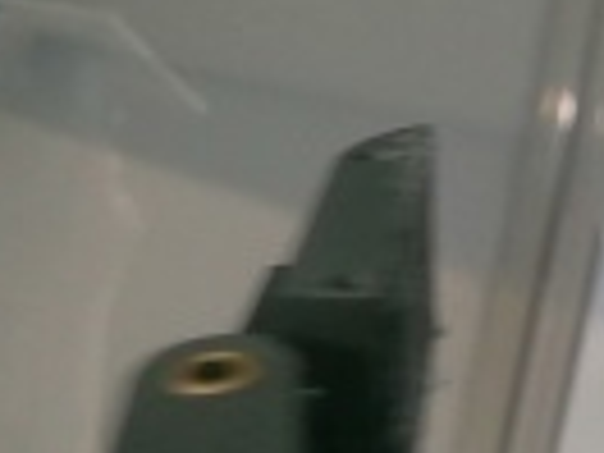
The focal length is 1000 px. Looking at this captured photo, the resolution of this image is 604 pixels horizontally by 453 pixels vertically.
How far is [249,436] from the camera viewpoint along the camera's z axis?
0.07m

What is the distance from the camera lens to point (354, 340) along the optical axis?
0.243ft

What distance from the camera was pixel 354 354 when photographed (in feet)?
0.24

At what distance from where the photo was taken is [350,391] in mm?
75

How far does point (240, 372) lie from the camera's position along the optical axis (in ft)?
0.24
